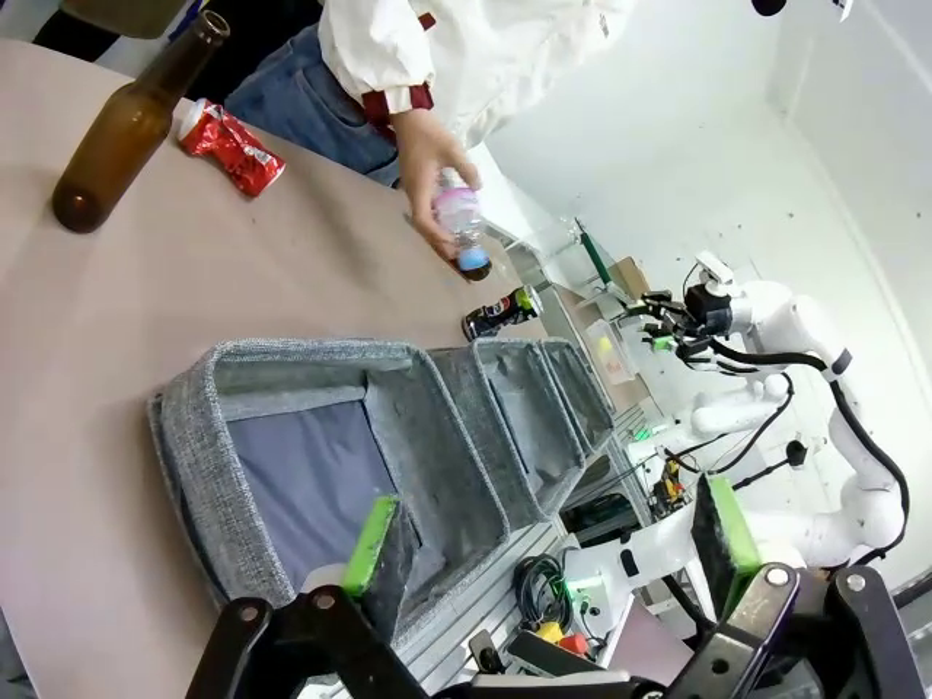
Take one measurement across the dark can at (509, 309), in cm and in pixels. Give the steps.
True size ≈ 13.0 cm
Edges: (464, 329), (537, 298)
Apparent size = √((537 - 464)² + (329 - 298)²) = 79 px
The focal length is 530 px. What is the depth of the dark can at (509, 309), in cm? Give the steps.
Distance from the camera = focal length · true size / apparent size = 530 · 13.0 / 79 = 87.2 cm
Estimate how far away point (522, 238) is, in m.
1.684
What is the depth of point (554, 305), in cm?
214.9
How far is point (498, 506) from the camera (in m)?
0.507
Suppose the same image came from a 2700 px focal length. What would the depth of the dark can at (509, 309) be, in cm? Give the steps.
Distance from the camera = focal length · true size / apparent size = 2700 · 13.0 / 79 = 444.3 cm
